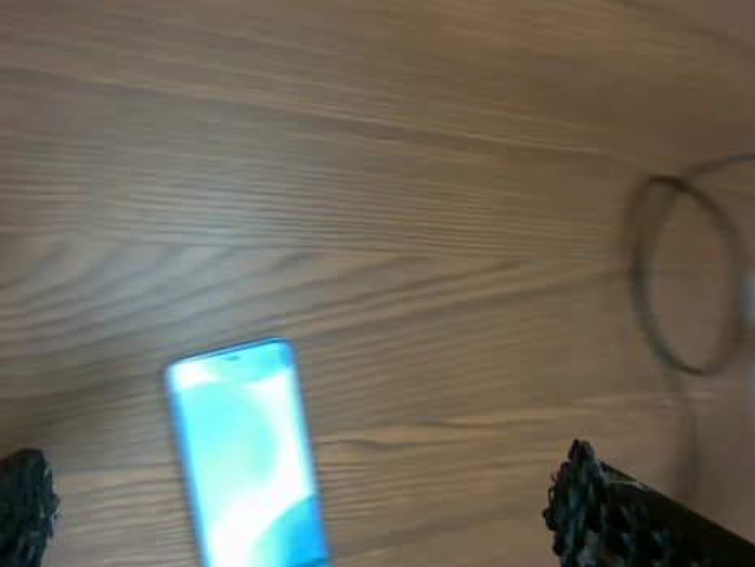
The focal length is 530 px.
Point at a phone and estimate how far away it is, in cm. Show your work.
Pixel: (234, 389)
Opposite edges: (187, 480), (311, 458)
Apparent size = √((311 - 187)² + (480 - 458)²) = 126 px
True size ≈ 7.6 cm
Distance = focal length · true size / apparent size = 530 · 7.6 / 126 = 32.0 cm
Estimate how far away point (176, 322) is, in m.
0.304
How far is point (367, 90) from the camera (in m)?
0.368
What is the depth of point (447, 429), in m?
0.388
